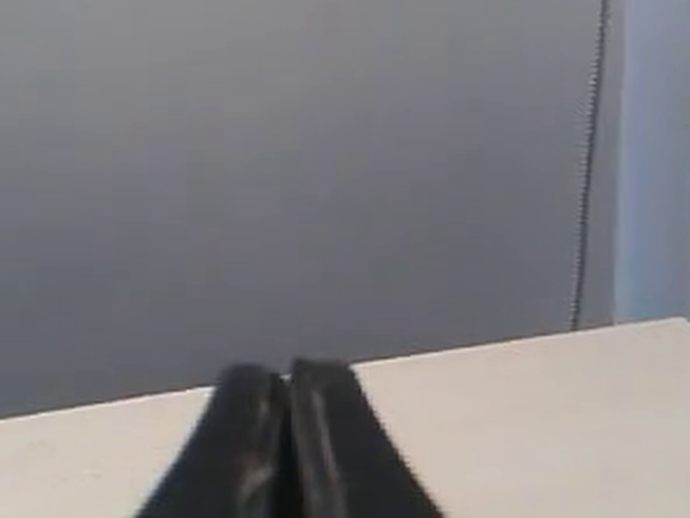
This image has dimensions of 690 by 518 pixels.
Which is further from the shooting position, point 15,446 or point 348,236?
point 348,236

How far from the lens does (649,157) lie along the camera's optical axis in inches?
40.53

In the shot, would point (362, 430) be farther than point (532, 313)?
No

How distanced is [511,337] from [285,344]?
0.710 feet

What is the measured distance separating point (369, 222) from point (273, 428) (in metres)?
0.909

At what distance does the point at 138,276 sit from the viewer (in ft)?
3.190

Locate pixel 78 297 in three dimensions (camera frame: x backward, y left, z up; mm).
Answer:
(-967, 225, -32)

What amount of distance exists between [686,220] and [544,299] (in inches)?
5.73

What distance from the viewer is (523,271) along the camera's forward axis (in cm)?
106.9

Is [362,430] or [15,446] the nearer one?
[362,430]

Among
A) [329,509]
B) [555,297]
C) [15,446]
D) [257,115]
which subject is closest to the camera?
[329,509]

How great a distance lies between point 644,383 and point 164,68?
1.446 feet

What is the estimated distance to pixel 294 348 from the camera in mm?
1040

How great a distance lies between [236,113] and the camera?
0.936m

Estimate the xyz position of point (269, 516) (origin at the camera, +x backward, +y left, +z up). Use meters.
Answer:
(-0.089, 0.006, -0.019)

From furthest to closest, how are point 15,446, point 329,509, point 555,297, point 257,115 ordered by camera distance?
point 555,297, point 257,115, point 15,446, point 329,509

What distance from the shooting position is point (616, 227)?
1064mm

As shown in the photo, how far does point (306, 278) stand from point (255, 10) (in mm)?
245

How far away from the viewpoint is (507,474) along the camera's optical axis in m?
0.626

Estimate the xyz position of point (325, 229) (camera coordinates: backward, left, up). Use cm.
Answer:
(-100.0, 1.7, 2.5)

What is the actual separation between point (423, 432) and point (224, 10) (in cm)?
39.8

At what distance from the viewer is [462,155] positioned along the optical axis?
3.292ft

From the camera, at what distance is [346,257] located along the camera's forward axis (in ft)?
3.332
